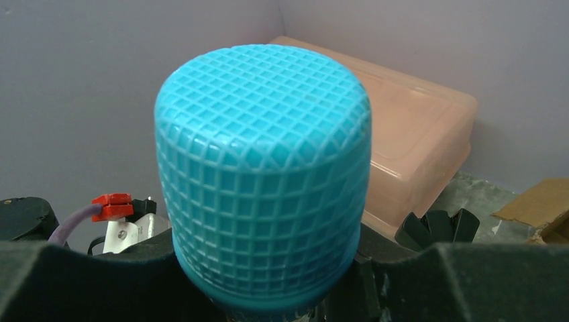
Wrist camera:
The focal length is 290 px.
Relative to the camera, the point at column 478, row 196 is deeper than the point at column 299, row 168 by 48 cm.
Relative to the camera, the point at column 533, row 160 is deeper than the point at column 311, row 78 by 41 cm.
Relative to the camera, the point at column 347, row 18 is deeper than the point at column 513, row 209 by 15 cm.
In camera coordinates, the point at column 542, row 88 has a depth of 39 cm.
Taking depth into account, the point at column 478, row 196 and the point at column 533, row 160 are 10 cm apart.
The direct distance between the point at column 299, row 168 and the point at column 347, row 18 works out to 57 cm.
